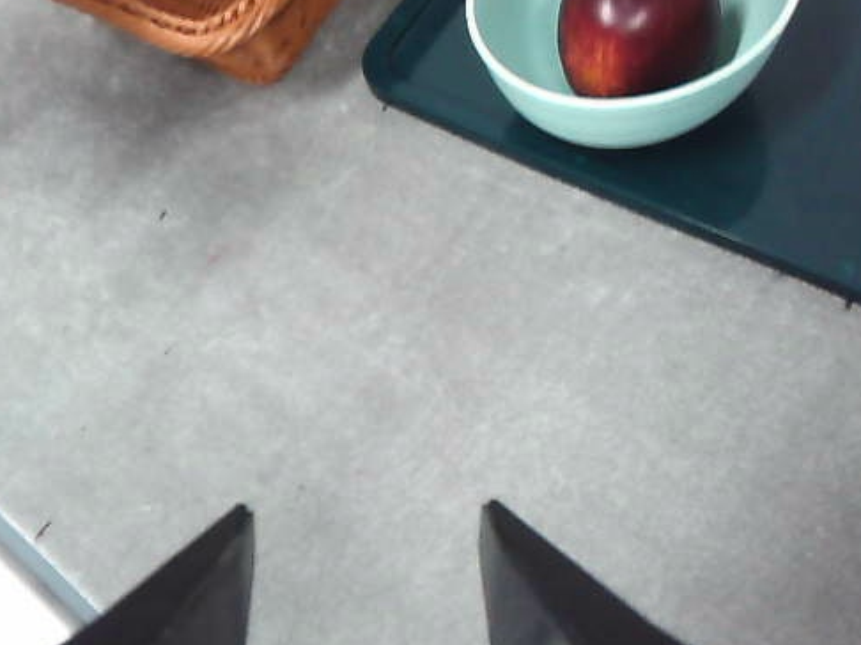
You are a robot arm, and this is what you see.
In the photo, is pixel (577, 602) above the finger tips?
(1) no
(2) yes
1
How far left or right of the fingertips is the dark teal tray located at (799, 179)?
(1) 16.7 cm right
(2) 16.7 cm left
1
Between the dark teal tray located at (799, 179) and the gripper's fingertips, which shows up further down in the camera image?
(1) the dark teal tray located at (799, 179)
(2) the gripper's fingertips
2
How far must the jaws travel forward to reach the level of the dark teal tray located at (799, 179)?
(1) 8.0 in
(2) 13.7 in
1
